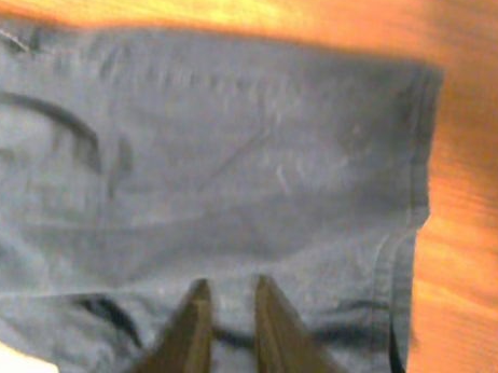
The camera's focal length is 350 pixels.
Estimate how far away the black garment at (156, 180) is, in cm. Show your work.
True size ≈ 25.4 cm
Edge pixels: (146, 346), (166, 29)
Apparent size = √((166 − 146)² + (346 − 29)²) = 318 px
Distance = focal length × true size ÷ apparent size = 350 × 25.4 ÷ 318 = 28.0 cm
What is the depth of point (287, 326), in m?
0.067
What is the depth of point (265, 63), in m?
0.277
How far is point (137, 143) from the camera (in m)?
0.284
